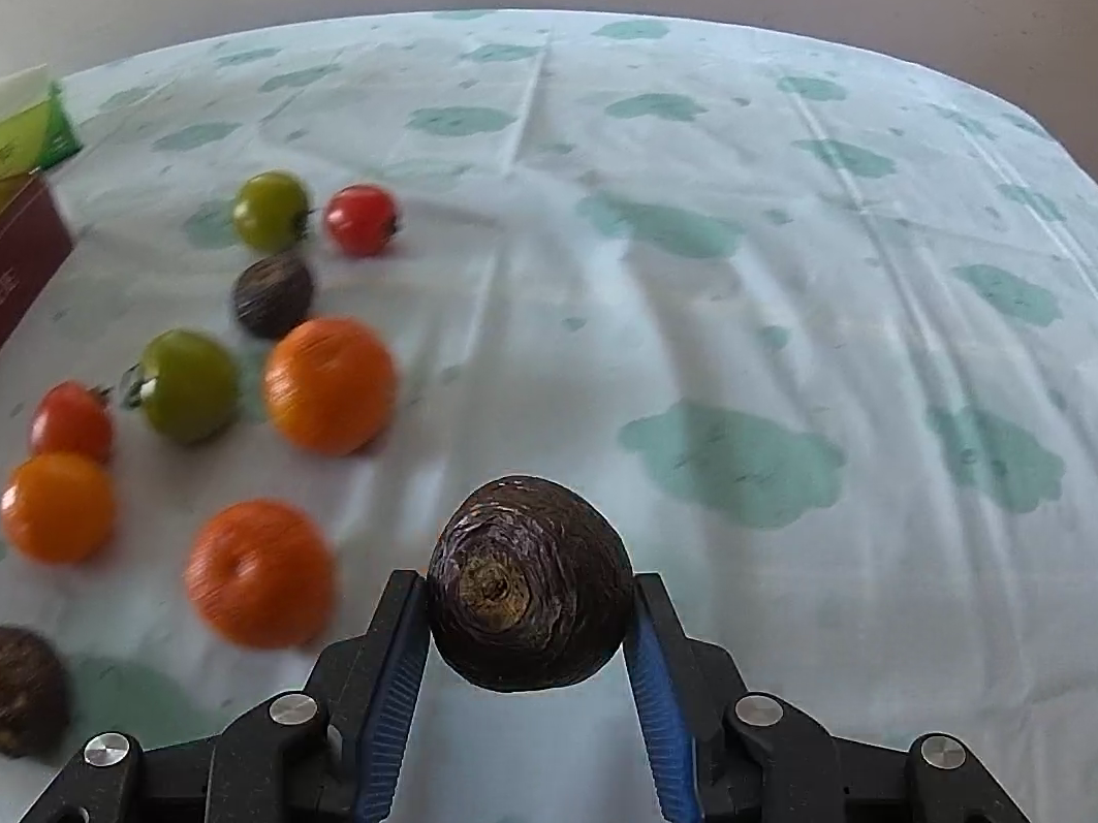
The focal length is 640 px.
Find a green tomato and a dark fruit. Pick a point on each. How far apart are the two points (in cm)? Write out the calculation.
Green tomato: pixel (270, 211), depth ≈ 24.1 cm
Dark fruit: pixel (528, 570), depth ≈ 10.6 cm
Difference across the image ≈ 15.6 cm
Depth difference = 24.1 - 10.6 = 13.5 cm
Straight-line distance = √(difference across the image² + depth difference²) = √(15.6² + 13.5²) = 20.6 cm
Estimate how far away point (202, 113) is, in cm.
39.1
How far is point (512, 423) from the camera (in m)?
0.197
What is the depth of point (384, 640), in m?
0.095
